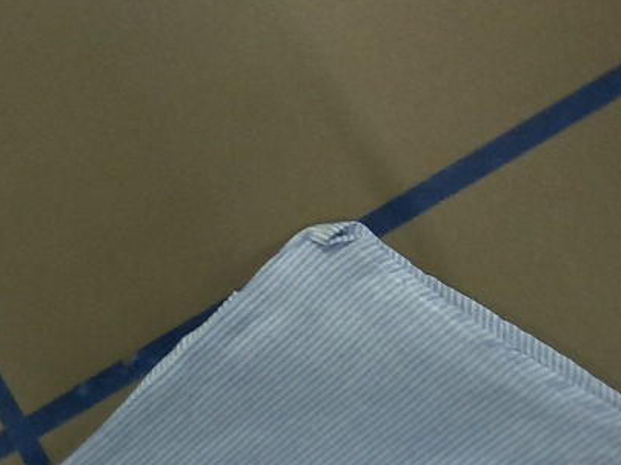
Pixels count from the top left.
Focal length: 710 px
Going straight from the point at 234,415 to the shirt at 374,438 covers 5.1cm.
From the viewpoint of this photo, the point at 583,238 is 25.6cm away.
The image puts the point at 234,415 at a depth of 25.7cm.
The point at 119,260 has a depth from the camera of 26.5cm.
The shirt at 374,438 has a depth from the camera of 24.9cm.
